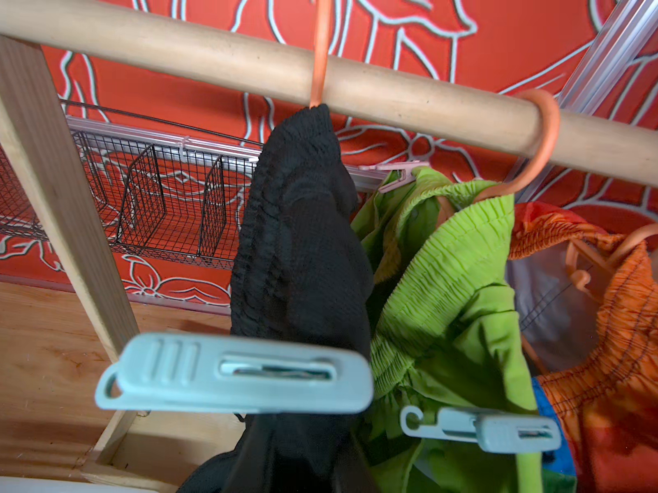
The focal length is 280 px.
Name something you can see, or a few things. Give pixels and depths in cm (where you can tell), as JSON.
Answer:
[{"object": "wooden rail", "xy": [384, 94], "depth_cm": 16.1}, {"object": "black shorts", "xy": [299, 239]}]

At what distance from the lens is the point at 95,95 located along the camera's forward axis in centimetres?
38.7

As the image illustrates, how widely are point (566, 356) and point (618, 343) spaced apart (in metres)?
0.058

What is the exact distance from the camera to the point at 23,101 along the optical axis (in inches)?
6.87

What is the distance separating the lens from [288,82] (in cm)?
15.7

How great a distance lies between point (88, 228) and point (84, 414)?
1.336 feet

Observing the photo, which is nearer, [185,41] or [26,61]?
[185,41]

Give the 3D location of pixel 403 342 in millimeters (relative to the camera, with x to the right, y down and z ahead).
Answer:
(61, 74, 241)

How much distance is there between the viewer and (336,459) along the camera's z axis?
6.4cm

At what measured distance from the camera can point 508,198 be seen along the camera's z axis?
194 millimetres

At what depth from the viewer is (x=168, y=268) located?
62.4cm

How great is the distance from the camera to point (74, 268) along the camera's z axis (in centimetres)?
25.5

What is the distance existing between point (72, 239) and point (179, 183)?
0.265m

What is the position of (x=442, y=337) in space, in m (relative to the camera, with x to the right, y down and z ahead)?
(0.088, 0.066, 0.230)

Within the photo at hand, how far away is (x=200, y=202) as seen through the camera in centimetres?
51.1

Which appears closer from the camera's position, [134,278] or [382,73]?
[382,73]

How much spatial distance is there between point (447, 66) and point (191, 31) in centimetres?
36.1

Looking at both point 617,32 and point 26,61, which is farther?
point 617,32
